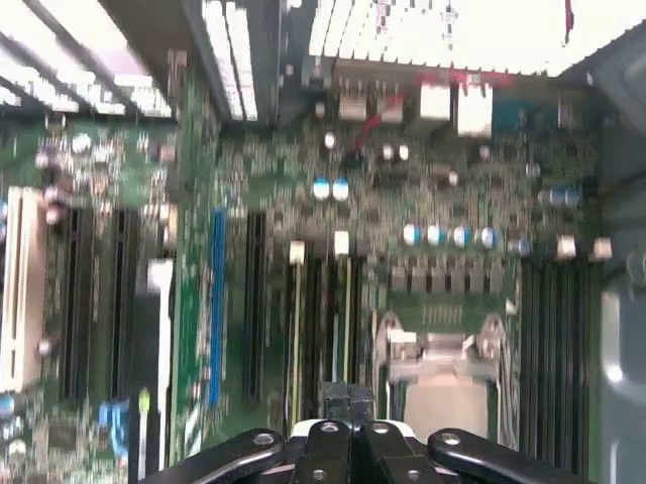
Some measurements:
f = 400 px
measured depth of the spot at pixel (x=546, y=192)	21 cm
depth reading for the spot at pixel (x=341, y=151)	20 cm
the spot at pixel (x=567, y=452) observed depth	21 cm
farther item, the spot at pixel (x=501, y=234) vs the spot at pixel (x=64, y=94)	the spot at pixel (x=501, y=234)
the spot at pixel (x=139, y=71) distance to camera	15 cm
camera range to the spot at pixel (x=526, y=202)	21 cm
real distance the spot at pixel (x=64, y=94) to the spot at pixel (x=526, y=202)	23 cm
